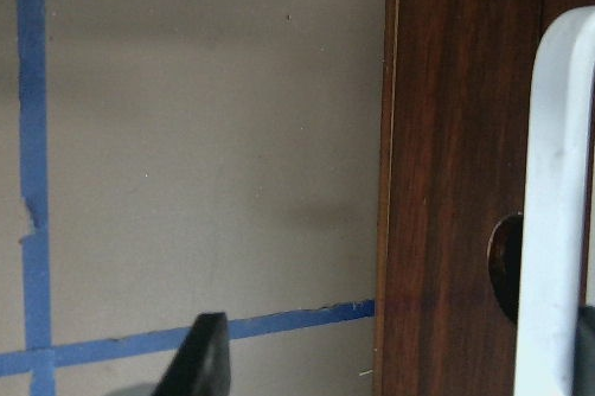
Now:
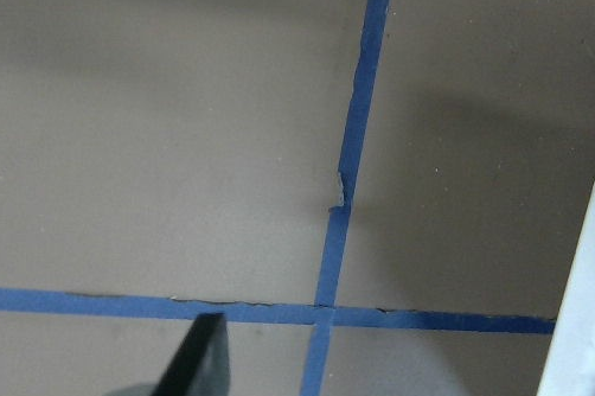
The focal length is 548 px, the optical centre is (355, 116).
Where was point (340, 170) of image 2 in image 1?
[24, 194]
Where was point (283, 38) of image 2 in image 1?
out of view
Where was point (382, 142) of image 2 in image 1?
[71, 156]
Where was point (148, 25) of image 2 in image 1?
out of view
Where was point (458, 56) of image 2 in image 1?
[144, 50]
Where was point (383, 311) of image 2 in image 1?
[115, 340]
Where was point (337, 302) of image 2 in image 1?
[54, 341]
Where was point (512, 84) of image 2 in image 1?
[217, 72]
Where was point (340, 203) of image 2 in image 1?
[31, 231]
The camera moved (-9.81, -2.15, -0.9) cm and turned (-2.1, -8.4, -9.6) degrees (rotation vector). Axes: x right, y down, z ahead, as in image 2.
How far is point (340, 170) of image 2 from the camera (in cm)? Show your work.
In image 1: (24, 194)
Lens distortion: small
With the camera's turn undone = (24, 194) rotated by (2.1, 8.4, 9.6) degrees = (120, 123)
Disparity in x = 120 - 340 = -220 px
Pixels from centre = 120 - 355 = -235 px
Depth = (focal length * move right - pixels from centre * move ahead) / disparity = (548 * (-9.81) - (-235) * (-0.9)) / (-220) = (-5375.88 - 211.5) / (-220) = -5587.38 / (-220) = 25.4 cm
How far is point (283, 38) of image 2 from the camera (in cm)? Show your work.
In image 1: out of view, so can't triangulate
Estimated depth ≈ 23.6 cm
